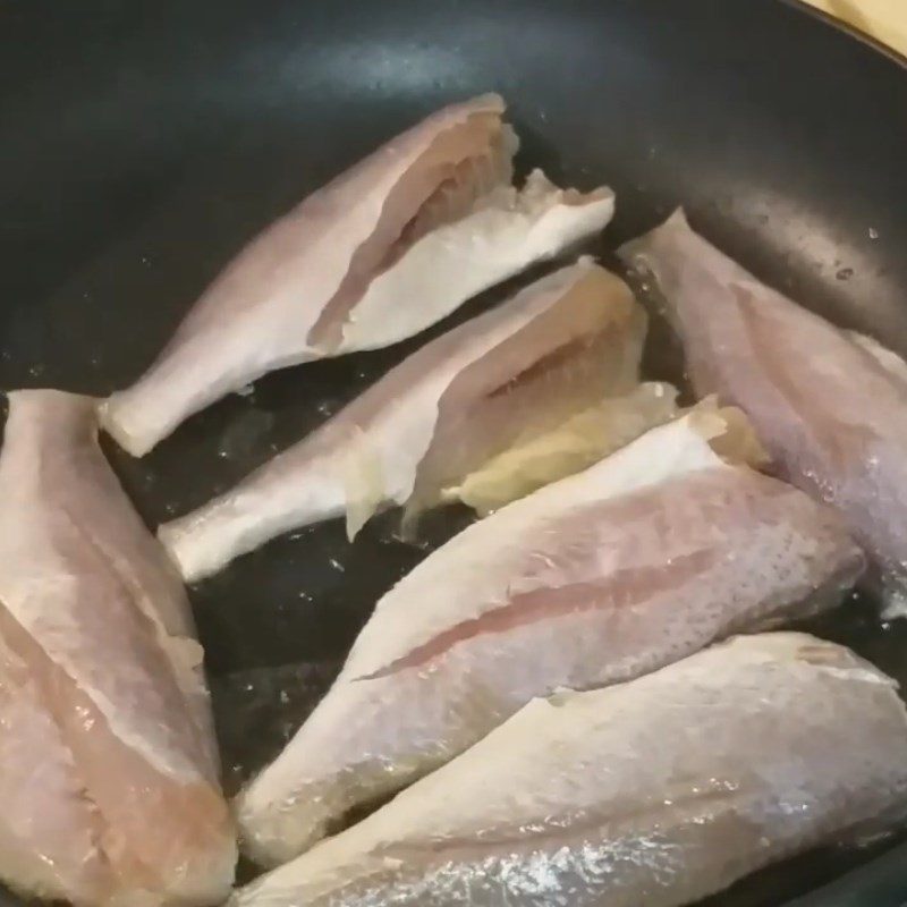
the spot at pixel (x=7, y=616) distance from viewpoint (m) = 0.36
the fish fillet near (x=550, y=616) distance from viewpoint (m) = 0.36
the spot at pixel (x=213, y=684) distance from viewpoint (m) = 0.38
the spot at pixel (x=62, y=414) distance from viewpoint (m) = 0.40
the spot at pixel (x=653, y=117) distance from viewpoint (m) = 0.46
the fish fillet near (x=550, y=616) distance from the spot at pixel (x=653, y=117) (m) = 0.16
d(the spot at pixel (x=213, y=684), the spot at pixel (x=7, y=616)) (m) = 0.05
